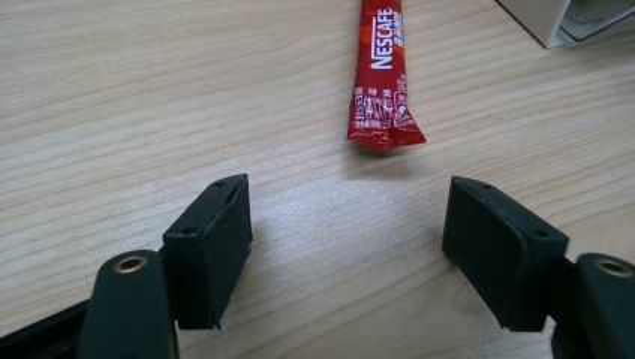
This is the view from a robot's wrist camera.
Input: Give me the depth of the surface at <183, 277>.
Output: 7 cm
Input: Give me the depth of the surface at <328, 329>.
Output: 10 cm
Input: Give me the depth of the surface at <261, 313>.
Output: 10 cm
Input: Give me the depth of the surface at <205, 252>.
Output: 7 cm
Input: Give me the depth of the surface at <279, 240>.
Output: 11 cm
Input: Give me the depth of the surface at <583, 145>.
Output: 13 cm
